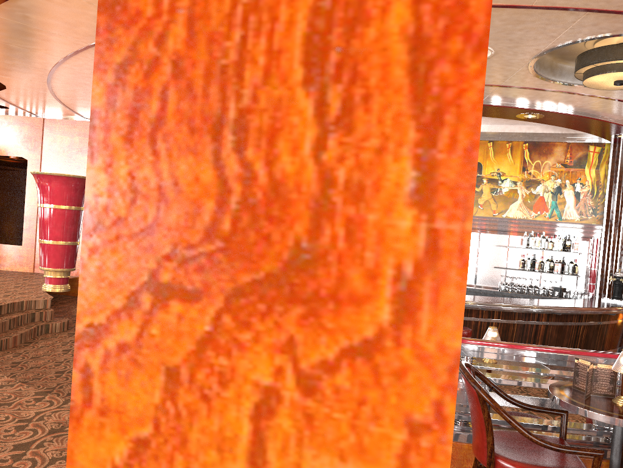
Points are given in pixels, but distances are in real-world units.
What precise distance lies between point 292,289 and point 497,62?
5.61 metres

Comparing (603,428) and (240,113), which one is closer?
(240,113)

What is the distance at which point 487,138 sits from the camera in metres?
9.34

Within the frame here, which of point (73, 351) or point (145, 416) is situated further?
point (73, 351)

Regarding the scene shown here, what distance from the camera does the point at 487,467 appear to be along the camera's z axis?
247cm

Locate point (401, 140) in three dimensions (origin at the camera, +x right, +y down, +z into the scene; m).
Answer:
(0.07, -0.08, 0.43)

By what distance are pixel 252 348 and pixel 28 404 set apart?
404cm

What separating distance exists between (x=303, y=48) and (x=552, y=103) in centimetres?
721

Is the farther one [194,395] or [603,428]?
[603,428]

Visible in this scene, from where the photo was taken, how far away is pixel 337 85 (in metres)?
0.44

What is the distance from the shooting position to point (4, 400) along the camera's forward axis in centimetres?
387

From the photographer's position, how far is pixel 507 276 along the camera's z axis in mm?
9310

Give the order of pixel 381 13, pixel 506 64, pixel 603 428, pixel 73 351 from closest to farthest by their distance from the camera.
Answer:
1. pixel 381 13
2. pixel 603 428
3. pixel 506 64
4. pixel 73 351

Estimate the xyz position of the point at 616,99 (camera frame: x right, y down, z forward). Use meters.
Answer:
(3.60, -1.68, 6.37)

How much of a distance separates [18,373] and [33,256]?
599 cm

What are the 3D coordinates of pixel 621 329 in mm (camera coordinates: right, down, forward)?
(4614, 1306, 8029)

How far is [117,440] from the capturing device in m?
0.49

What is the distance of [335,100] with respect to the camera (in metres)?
0.44

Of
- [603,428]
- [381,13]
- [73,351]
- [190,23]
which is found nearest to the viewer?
[381,13]

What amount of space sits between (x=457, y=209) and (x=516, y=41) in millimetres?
5020

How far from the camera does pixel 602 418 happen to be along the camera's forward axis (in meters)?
2.33

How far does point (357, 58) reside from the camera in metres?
0.44

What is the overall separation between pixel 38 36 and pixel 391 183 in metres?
6.51
